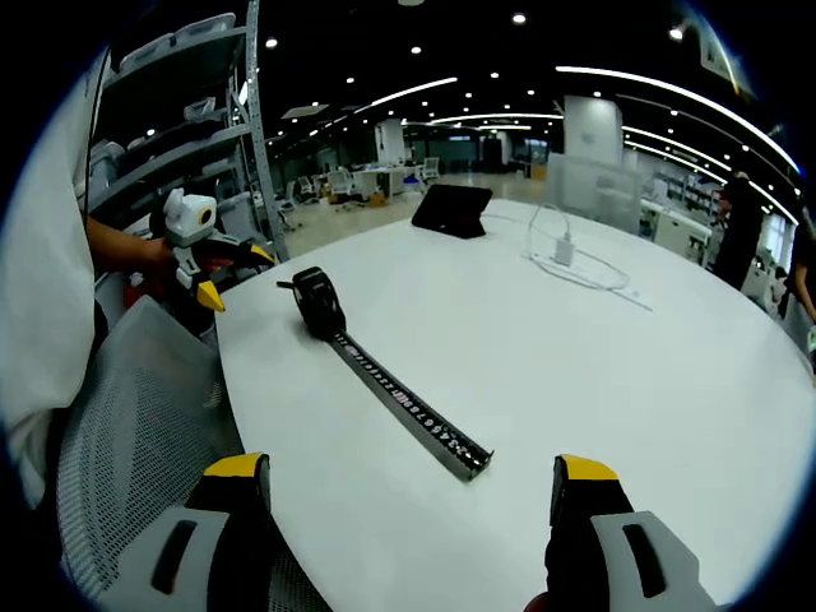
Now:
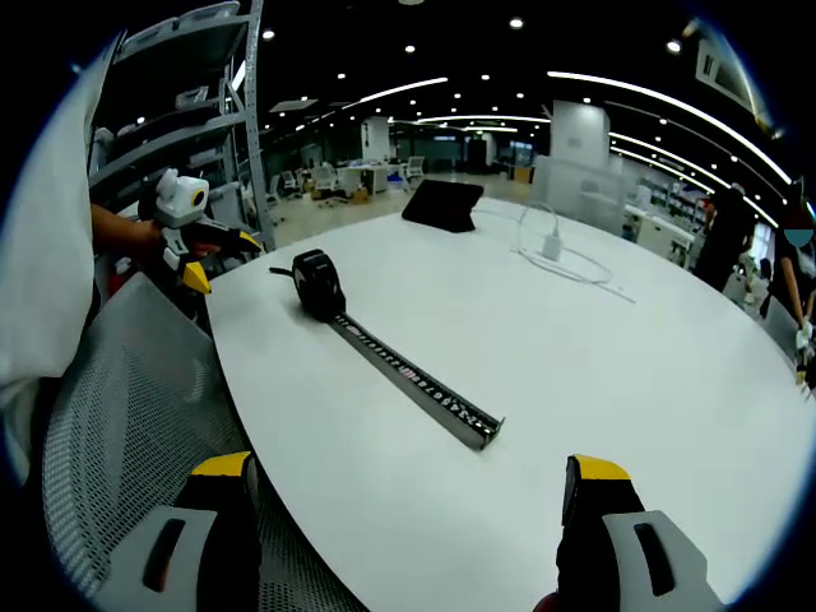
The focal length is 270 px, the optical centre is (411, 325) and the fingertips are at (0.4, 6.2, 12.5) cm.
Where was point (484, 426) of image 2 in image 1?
[474, 458]
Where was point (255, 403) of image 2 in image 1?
[258, 423]
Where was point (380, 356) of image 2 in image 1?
[375, 378]
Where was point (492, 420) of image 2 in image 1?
[482, 451]
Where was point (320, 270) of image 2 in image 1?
[317, 290]
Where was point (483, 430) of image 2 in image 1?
[473, 461]
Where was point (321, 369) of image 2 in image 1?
[319, 390]
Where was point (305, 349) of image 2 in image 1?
[306, 368]
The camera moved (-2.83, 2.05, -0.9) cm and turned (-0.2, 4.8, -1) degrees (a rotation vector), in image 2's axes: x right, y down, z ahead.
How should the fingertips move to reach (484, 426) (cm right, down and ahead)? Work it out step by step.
Match in image 1: (474, 458)
Lens distortion: significant, but it mostly cancels in the depth
Corrected for the turn = (474, 458) rotated by (0.2, -4.8, 1) degrees = (448, 456)
Shift in x = 448 - 484 = -36 px
Pixels from centre = 448 - 411 = 37 px
Depth = (focal length * move right - pixels from centre * move ahead) / shift = (270 * (-2.83) - 37 * (-0.9)) / (-36) = (-764.1 - (-33.3)) / (-36) = -730.8 / (-36) = 20.3 cm
Right of the camera ≈ 6.0 cm
Down from the camera ≈ 8.2 cm
From the fingertips = (right, down, depth) - fingertips = (6.0, 8.2, 20.3) - (0.4, 6.2, 12.5) = (5.6, 2.0, 7.8) cm
Between the fingers? no
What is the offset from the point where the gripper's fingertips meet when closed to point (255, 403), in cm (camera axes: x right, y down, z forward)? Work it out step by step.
Match in image 1: (258, 423)
Lens distortion: too large to triangulate
Depth by eye ≈ 23.1 cm
Right of the camera ≈ -15.6 cm
Down from the camera ≈ 7.8 cm
From the fingertips = (right, down, depth) - fingertips = (-15.6, 7.8, 23.1) - (0.4, 6.2, 12.5) = (-16.0, 1.6, 10.6) cm
Between the fingers? no
